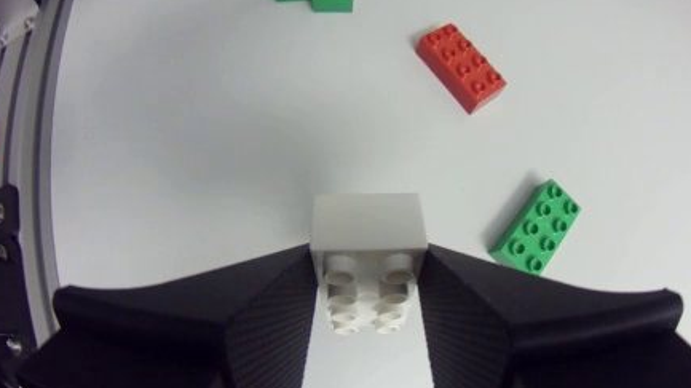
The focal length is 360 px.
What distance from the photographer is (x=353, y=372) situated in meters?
0.198

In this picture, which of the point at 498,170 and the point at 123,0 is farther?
the point at 123,0

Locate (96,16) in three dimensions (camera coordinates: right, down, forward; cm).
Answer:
(-24.7, -16.1, 26.0)

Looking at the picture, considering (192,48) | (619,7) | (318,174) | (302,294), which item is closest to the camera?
(302,294)

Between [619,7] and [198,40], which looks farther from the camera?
[619,7]

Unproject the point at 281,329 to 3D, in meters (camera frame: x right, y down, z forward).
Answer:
(-0.014, 0.029, 0.073)

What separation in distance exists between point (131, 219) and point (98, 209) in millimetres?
32

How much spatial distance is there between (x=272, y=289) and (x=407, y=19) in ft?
0.841

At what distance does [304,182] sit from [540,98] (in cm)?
19.0

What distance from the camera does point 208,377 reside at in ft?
0.132

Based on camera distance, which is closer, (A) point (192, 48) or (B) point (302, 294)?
(B) point (302, 294)

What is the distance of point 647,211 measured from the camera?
226 mm

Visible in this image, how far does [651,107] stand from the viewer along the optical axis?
252mm

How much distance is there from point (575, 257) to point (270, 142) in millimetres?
225

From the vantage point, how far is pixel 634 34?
27.6cm

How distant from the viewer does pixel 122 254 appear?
0.691ft

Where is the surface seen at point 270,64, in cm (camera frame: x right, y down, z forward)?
(-5.5, -9.2, 24.7)

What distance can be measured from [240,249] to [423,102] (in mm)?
156

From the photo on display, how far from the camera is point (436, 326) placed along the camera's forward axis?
86 millimetres

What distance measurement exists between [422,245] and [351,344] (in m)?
0.127

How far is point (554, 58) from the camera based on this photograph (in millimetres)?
259

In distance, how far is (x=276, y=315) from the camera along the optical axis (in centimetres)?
6.9

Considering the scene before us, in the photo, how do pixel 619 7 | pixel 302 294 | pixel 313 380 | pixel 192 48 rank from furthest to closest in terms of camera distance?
pixel 619 7, pixel 192 48, pixel 313 380, pixel 302 294
